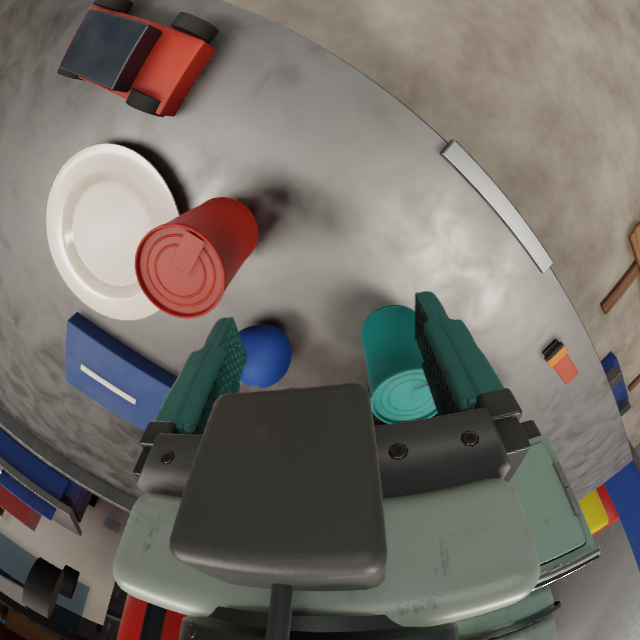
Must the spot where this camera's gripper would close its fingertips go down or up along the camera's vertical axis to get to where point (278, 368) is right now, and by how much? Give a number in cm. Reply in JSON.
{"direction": "down", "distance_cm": 3.8}

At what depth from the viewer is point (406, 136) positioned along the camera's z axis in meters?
0.192

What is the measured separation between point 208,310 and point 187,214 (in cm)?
6.3

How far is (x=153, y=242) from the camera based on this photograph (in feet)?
0.506

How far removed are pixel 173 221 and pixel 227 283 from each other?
0.165 ft

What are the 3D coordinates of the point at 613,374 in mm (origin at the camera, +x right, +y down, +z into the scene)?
(1946, 361, 1284)

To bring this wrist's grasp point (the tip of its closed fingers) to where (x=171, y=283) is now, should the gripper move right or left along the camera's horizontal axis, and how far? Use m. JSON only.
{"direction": "left", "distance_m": 0.094}

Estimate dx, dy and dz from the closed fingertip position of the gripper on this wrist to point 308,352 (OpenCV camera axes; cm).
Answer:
(-1.5, 2.9, 14.4)

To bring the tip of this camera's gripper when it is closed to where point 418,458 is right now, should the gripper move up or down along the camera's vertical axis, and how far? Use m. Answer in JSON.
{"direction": "down", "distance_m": 0.028}

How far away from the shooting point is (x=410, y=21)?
0.628 m

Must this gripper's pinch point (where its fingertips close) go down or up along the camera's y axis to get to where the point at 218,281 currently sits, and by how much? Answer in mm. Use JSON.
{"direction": "up", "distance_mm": 26}

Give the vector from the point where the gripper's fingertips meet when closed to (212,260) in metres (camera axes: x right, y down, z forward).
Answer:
(-0.064, -0.037, 0.002)

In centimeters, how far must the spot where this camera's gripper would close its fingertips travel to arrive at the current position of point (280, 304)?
12.3

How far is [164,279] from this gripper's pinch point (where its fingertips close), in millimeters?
103

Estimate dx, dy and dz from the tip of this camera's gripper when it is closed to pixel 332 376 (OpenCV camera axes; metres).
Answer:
(0.011, 0.057, 0.161)

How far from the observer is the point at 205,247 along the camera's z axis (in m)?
0.156

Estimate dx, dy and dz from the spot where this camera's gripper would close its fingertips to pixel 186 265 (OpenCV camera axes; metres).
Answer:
(-0.080, -0.035, 0.002)

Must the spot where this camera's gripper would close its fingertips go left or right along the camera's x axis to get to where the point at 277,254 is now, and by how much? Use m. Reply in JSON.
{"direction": "left", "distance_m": 0.039}

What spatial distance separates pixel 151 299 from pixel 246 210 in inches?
4.05

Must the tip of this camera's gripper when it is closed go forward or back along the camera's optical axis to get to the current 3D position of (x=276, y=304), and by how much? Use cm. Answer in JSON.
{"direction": "forward", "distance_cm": 11.5}
